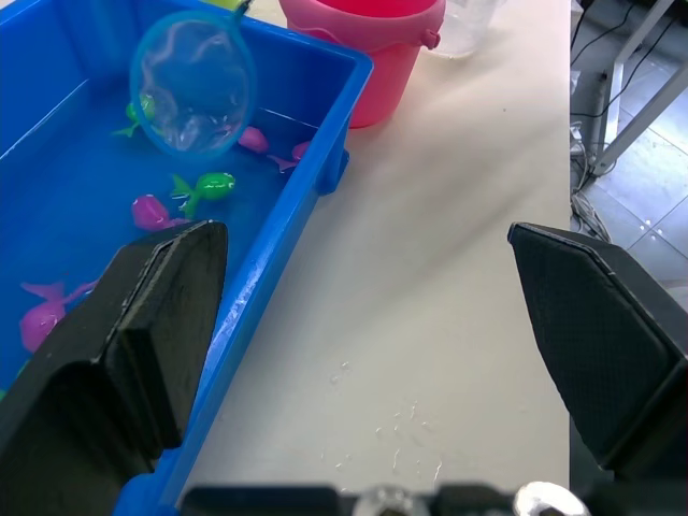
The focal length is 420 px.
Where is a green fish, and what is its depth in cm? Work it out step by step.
Pixel: (213, 187)
Edge pixels: (173, 196), (227, 195)
Apparent span = sqrt((227 - 173)^2 + (196 - 195)^2) = 54 px
Real span: about 3.2 cm
Depth = focal length * real span / apparent span = 420 * 3.2 / 54 = 24.9 cm
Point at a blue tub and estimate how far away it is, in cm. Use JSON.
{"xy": [82, 58], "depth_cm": 27.4}
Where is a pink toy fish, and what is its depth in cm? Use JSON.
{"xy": [39, 321], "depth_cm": 19.6}
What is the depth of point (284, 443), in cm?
21.1
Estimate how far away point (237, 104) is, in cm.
23.9
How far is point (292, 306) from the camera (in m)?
0.250
